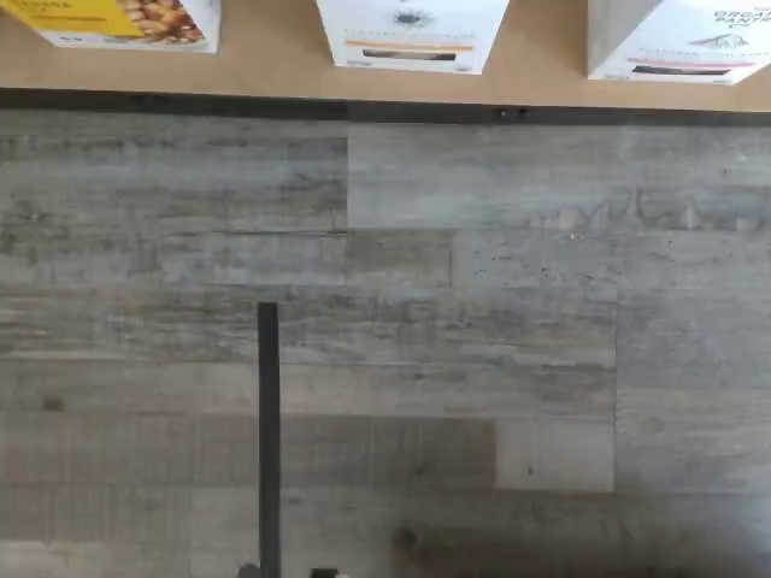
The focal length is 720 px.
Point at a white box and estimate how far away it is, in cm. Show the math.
Pixel: (410, 34)
Edges: (327, 37), (495, 37)
Apparent size = 495 - 327 = 168 px
Real size ≈ 11.9 cm
Distance = focal length · real size / apparent size = 720 · 11.9 / 168 = 51.0 cm
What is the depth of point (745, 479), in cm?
66.3
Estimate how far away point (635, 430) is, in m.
0.66
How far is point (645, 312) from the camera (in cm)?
66.2
